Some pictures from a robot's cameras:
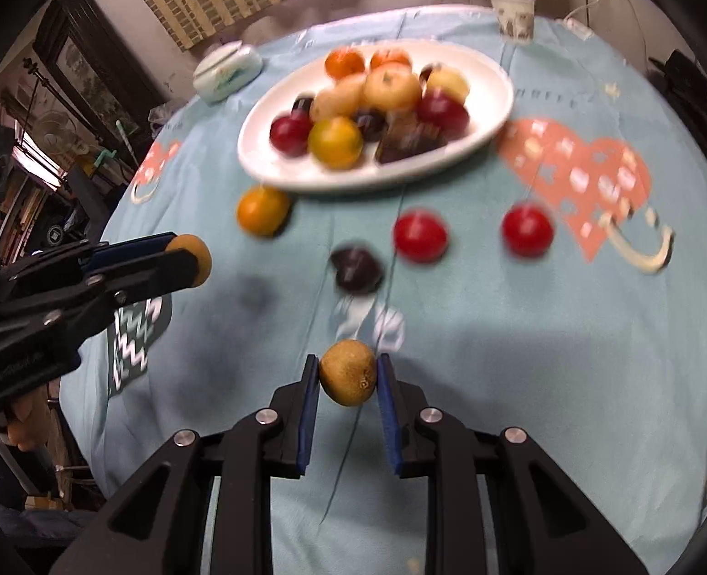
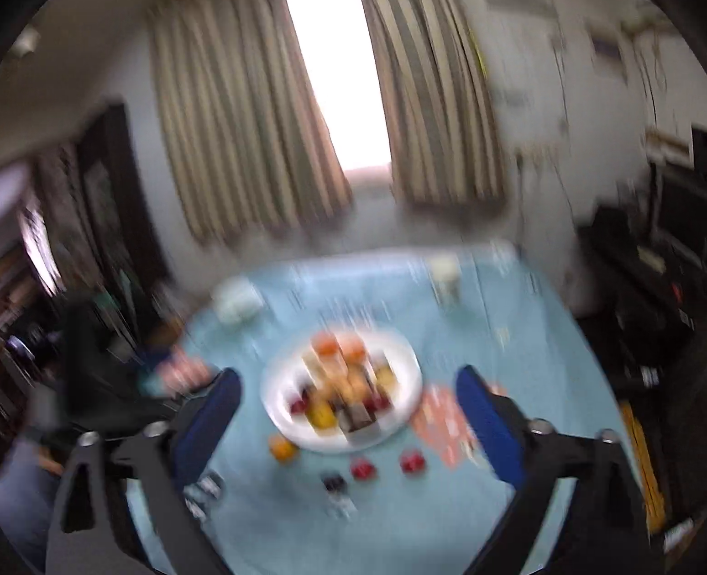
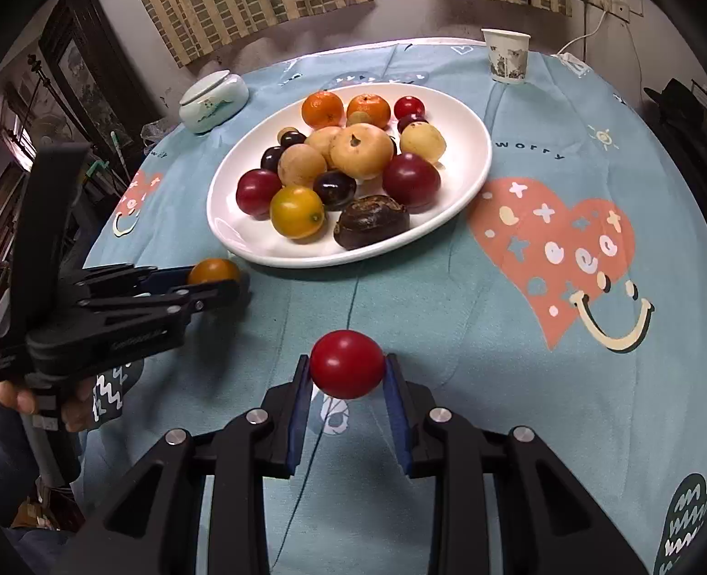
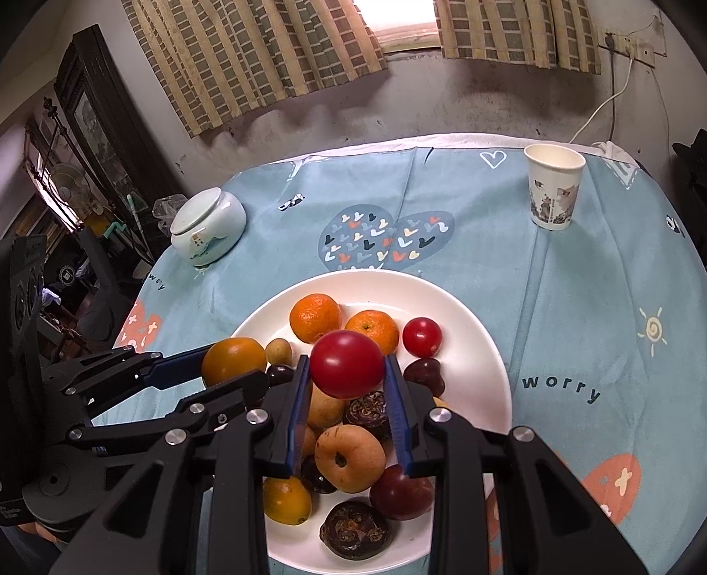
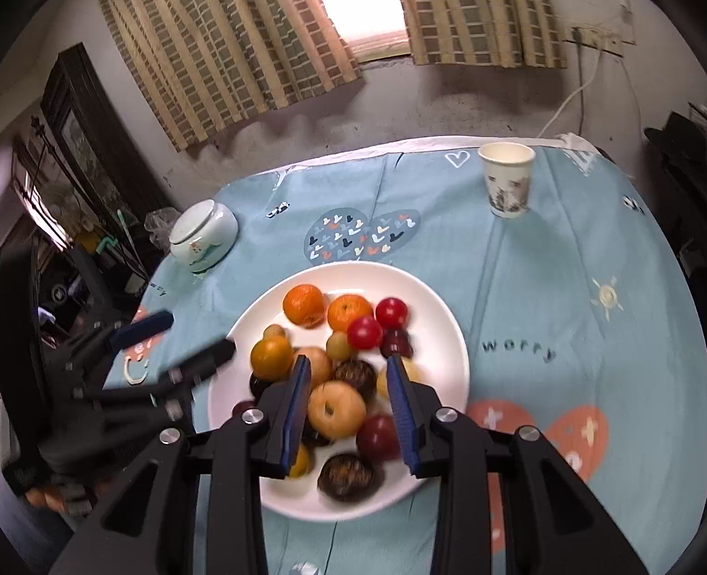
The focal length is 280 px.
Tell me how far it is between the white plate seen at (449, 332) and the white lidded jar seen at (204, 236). 398 millimeters.
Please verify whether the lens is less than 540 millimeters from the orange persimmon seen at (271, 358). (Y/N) Y.
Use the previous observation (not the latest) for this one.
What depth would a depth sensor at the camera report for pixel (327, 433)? 154 millimeters.
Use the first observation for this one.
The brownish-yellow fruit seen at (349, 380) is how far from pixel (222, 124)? 397 millimeters.
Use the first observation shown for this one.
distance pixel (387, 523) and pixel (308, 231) 192 millimeters.
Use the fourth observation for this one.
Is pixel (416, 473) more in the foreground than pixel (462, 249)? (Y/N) Y.
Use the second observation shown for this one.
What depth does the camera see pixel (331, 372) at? 459 millimeters.
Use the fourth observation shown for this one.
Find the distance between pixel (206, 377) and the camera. 142 millimeters.
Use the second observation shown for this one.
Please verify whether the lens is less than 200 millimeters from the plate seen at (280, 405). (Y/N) N.
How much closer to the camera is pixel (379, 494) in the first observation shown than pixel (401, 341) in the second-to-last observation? 112 millimeters.
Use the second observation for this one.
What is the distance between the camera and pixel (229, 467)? 343 millimeters.
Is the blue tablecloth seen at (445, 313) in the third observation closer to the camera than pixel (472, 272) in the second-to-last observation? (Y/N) Y.
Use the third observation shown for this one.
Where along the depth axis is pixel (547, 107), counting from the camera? 231 millimeters.
